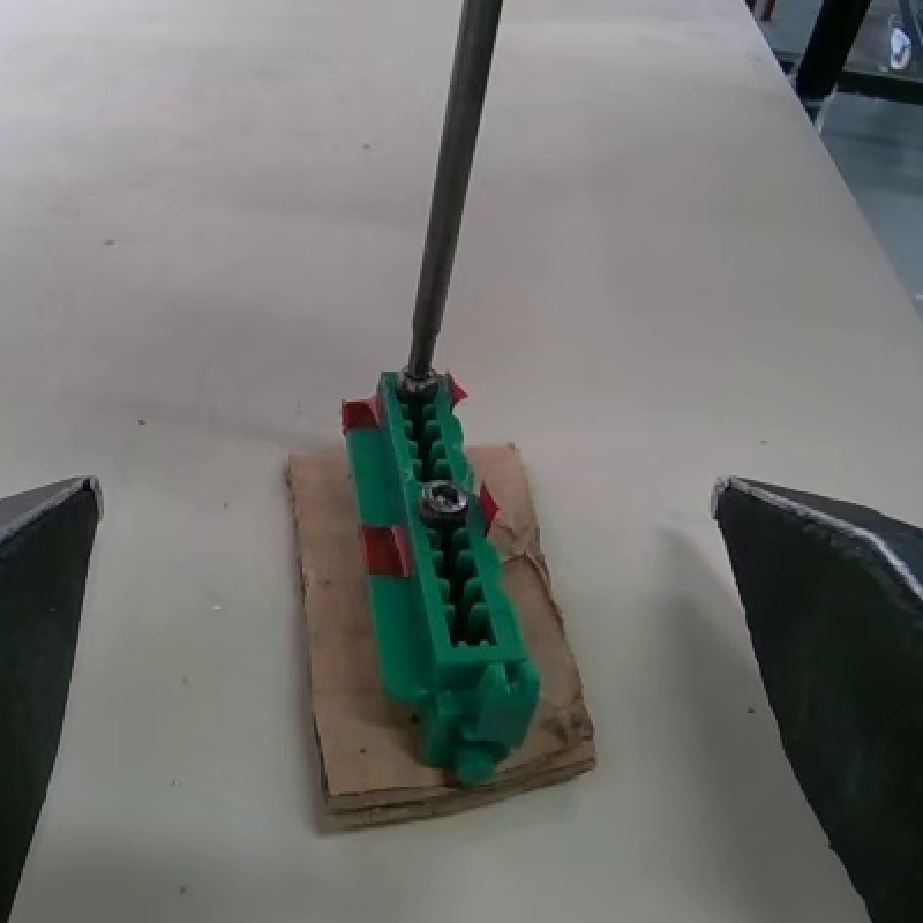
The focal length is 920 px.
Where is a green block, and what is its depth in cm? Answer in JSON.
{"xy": [455, 656], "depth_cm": 8.6}
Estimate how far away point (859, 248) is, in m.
0.16
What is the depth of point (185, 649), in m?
0.10
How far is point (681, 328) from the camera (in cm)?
14.1
